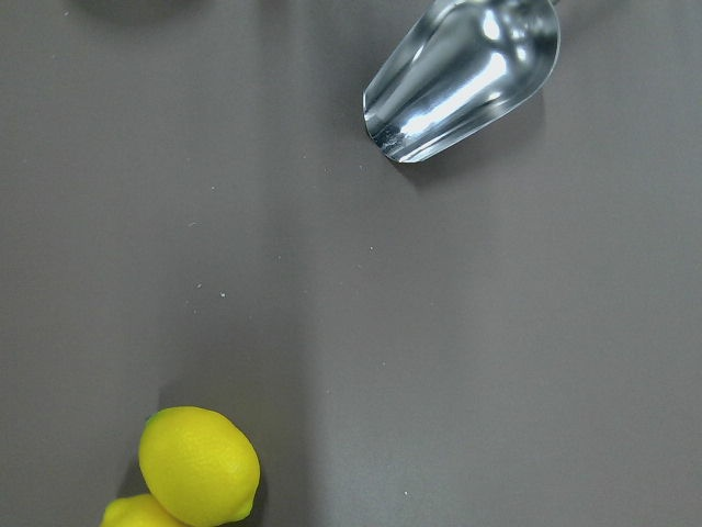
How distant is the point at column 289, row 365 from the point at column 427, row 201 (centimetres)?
16.1 cm
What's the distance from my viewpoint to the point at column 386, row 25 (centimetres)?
39.3 cm
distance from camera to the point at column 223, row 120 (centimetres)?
39.4 cm
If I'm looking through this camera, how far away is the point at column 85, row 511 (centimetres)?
37.9 cm
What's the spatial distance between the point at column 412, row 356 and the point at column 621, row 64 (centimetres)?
27.1 cm
